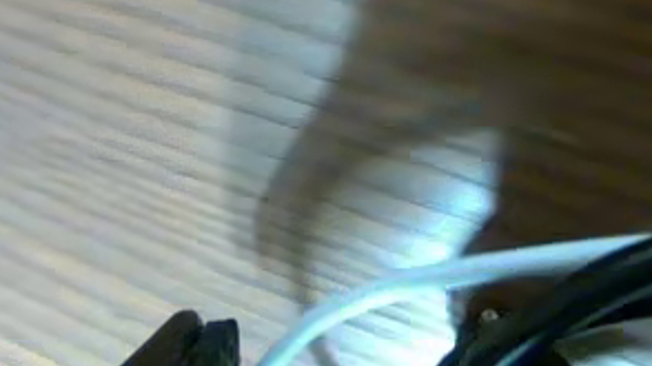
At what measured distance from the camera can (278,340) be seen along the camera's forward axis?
0.370ft

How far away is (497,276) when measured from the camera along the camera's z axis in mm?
91

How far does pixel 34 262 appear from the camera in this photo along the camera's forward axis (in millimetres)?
128

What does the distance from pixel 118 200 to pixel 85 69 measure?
0.84 inches

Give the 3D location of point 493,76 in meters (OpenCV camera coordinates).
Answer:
(0.018, -0.012, 0.078)

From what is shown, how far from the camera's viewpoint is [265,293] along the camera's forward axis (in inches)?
4.28

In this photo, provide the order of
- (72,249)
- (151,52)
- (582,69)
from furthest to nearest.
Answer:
1. (72,249)
2. (151,52)
3. (582,69)

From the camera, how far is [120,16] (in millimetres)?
93

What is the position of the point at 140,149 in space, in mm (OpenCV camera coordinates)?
(-26, -5, 104)

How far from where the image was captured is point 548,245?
8.6 cm

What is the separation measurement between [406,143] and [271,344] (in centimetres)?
4.4

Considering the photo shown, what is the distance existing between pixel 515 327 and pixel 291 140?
35 millimetres

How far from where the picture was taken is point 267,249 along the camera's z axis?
104 mm

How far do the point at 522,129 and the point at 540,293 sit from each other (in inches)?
0.82

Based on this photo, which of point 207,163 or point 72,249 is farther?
point 72,249

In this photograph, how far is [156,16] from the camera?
0.091m

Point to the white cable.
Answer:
(293, 333)

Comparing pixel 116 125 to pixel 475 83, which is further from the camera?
pixel 116 125
